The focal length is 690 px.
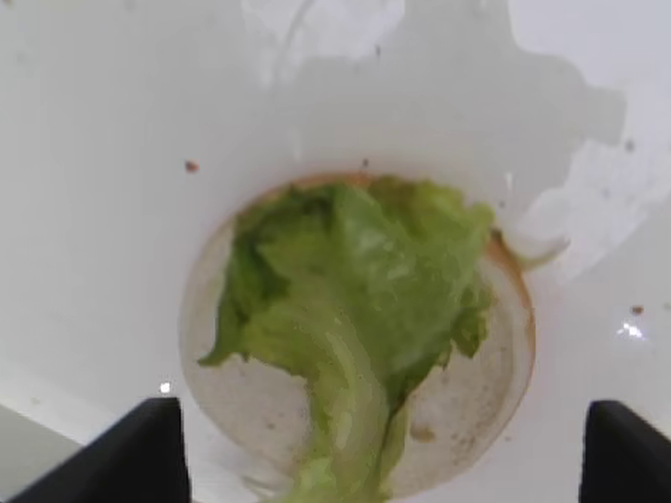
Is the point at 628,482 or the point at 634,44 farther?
the point at 634,44

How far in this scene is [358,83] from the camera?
165 millimetres

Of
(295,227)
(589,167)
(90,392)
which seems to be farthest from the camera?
(90,392)

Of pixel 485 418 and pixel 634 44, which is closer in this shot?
pixel 634 44

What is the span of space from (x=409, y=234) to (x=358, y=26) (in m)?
0.050

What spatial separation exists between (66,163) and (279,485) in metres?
0.114

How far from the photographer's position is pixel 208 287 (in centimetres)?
17.9

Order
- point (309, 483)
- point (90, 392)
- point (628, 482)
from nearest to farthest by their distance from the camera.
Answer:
point (628, 482), point (309, 483), point (90, 392)

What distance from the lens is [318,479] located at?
0.185 m

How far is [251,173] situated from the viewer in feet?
0.586

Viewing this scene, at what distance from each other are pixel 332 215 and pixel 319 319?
0.025 m

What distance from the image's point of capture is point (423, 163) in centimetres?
17.2

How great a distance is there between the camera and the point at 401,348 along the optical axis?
15.1cm

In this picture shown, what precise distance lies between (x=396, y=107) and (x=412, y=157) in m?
0.013

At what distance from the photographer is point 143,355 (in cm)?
20.8

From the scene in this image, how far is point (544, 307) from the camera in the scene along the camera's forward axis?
7.26 inches

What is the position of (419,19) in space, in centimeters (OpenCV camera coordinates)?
(1.9, -5.2, 15.7)

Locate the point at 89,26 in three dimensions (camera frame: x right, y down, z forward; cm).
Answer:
(-5.7, -5.2, 16.8)

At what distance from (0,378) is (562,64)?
0.601 ft

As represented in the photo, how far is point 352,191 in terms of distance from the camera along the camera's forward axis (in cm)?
14.5

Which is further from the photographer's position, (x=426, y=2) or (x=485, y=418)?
(x=485, y=418)

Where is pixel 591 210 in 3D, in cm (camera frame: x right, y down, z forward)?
(6.4, -1.0, 17.1)

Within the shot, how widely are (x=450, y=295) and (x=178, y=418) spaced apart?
6.3cm
